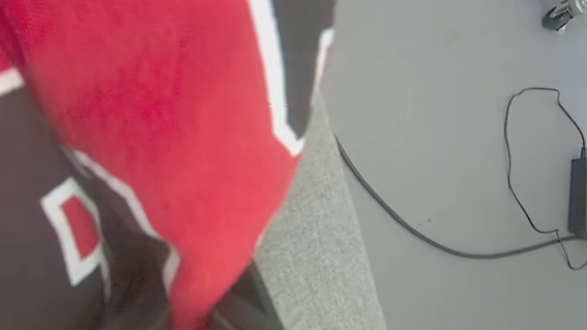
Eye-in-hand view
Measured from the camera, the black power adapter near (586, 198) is 89.3 centimetres away.
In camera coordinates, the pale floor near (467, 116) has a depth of 77.7 centimetres.
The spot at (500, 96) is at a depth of 82.2 centimetres.
